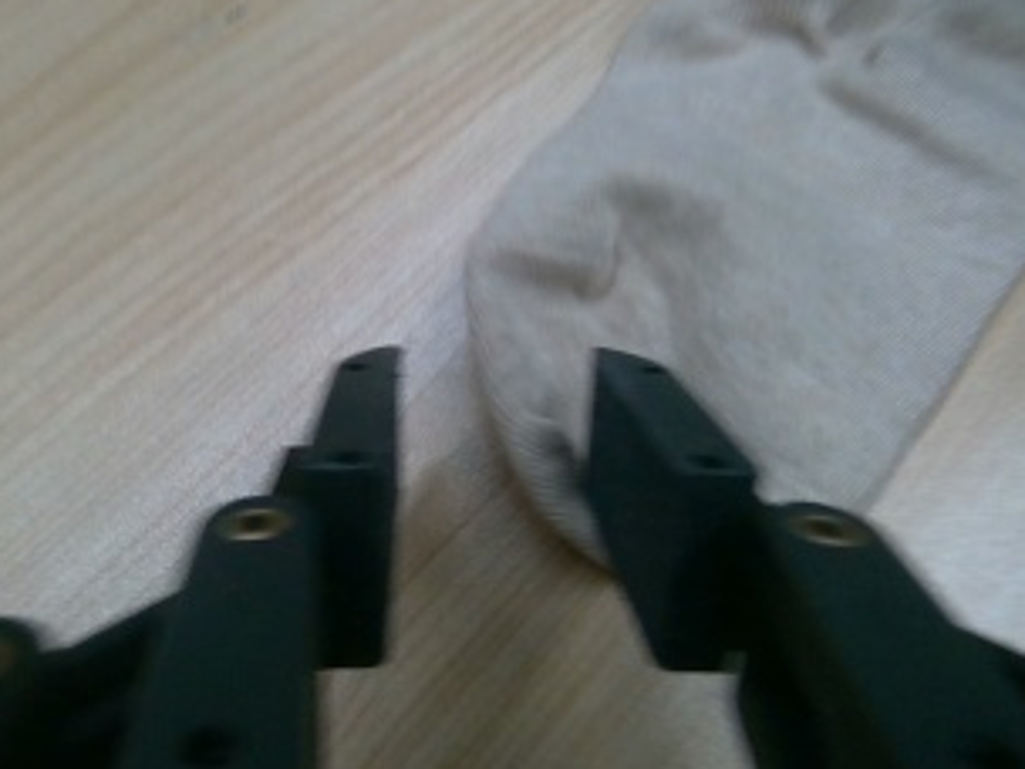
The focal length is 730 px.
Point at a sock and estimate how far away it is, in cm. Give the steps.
Pixel: (780, 217)
Edges: (601, 86), (976, 338)
Span in pixels = √((976 - 601)² + (338 - 86)²) = 452 px
Real span ≈ 7.9 cm
Distance = focal length · real span / span in pixels = 730 · 7.9 / 452 = 12.8 cm
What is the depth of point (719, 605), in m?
0.072
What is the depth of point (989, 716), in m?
0.046
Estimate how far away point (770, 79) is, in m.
0.141
